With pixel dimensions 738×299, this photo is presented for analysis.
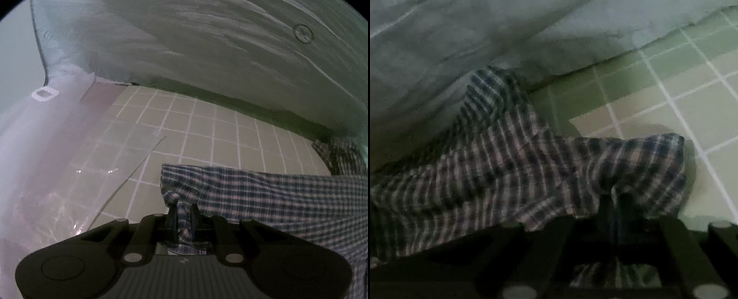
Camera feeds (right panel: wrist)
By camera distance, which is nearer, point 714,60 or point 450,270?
point 450,270

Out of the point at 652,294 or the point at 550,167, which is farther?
the point at 550,167

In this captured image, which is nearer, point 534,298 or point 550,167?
point 534,298

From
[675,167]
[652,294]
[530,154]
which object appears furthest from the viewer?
[530,154]

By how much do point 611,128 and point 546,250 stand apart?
141 mm

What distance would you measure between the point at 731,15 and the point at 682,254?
228 millimetres

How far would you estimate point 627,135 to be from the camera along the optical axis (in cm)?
19.9

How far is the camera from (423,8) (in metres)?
0.14

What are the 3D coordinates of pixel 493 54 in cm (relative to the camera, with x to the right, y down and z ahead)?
(-3.8, -5.8, 19.3)

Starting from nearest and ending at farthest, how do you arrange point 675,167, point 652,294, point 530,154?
point 652,294 → point 675,167 → point 530,154

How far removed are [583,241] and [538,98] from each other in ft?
0.57

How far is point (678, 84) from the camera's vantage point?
0.667 feet

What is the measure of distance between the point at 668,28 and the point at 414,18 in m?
0.18

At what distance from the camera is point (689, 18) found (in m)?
0.22

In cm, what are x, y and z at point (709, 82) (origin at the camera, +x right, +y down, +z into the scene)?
(10.1, -4.4, 19.3)

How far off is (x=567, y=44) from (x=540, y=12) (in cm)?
4.2

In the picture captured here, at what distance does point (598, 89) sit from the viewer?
0.759 feet

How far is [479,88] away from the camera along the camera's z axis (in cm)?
20.5

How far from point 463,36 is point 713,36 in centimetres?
17.8

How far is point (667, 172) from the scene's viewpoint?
0.15 meters

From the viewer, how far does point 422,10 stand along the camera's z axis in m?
0.14

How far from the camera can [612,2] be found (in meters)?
0.18

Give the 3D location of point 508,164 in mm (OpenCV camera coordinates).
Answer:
(-28, 9, 196)
